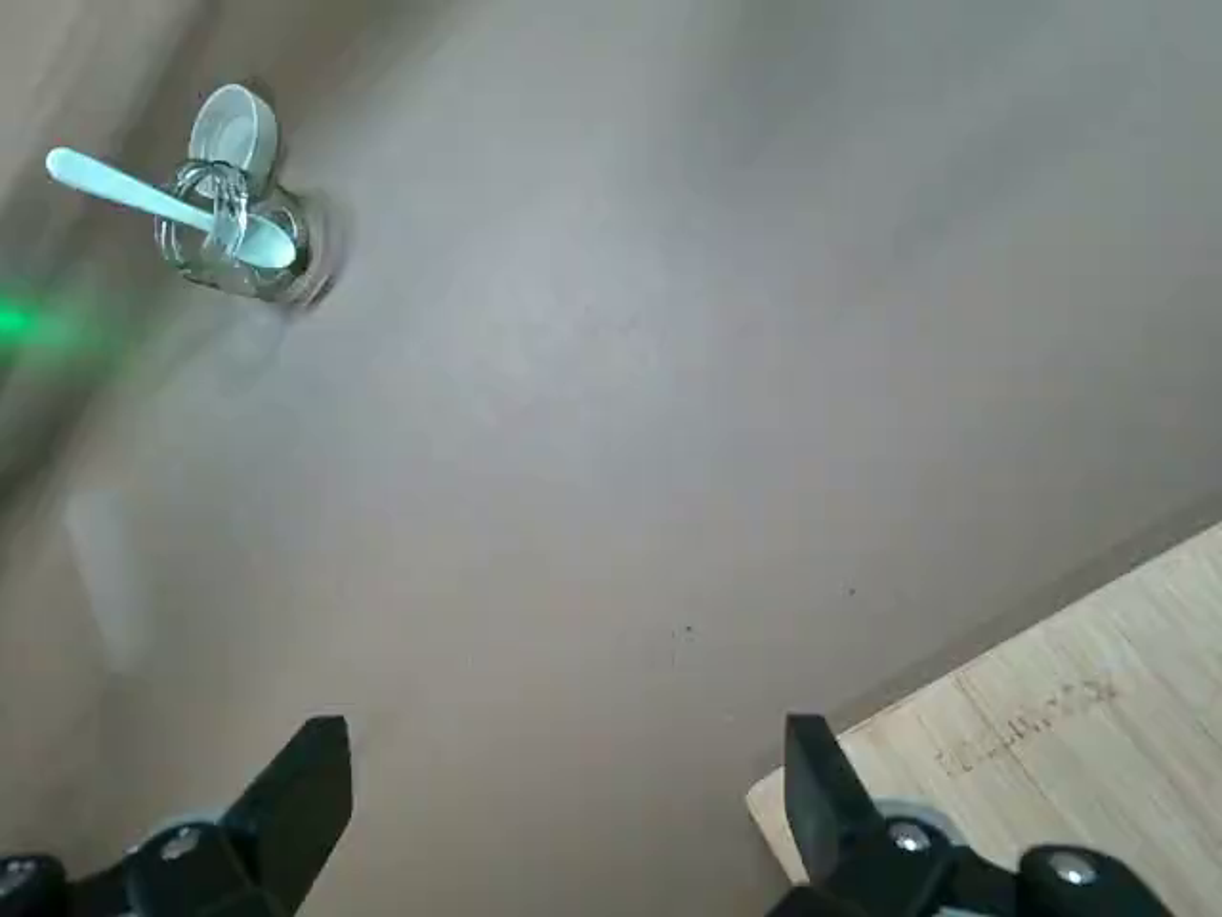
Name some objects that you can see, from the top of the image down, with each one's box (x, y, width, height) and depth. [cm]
white jar lid: [189, 84, 90, 111], 55.6 cm
light blue spoon: [46, 147, 250, 122], 50.1 cm
clear glass jar: [155, 160, 177, 151], 48.3 cm
light wooden board: [747, 525, 475, 390], 25.7 cm

